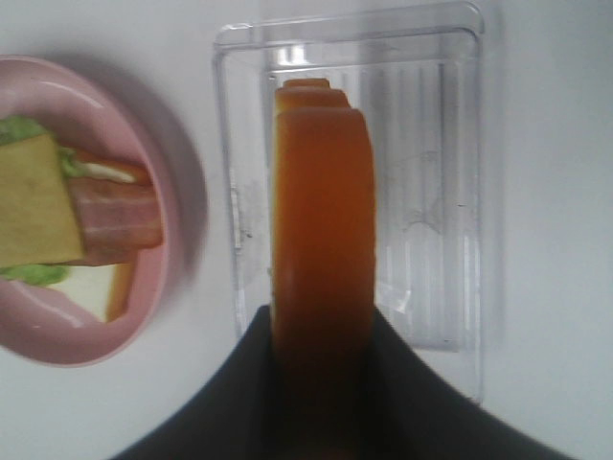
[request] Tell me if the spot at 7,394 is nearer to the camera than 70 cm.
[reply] yes
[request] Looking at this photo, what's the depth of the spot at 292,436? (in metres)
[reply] 0.088 m
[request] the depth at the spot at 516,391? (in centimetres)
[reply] 28.9 cm
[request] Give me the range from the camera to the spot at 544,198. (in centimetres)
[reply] 26.9 cm
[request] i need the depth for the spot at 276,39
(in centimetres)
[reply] 29.1 cm
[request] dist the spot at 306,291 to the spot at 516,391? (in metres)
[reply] 0.261 m
